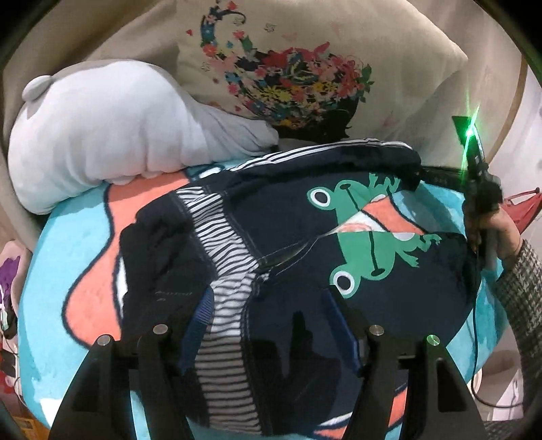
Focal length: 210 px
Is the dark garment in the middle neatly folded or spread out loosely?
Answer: It is spread out loosely, with its parts lying in different directions.
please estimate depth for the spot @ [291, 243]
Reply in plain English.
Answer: Close to 19.9 cm.
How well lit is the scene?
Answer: Brightly and fairly evenly lit
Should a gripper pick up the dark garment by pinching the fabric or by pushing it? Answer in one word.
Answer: Pinching
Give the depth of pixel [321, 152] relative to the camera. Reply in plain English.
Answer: Roughly 23.3 cm from the viewpoint.
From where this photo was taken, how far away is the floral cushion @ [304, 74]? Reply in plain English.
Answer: The depth is 16.3 cm.
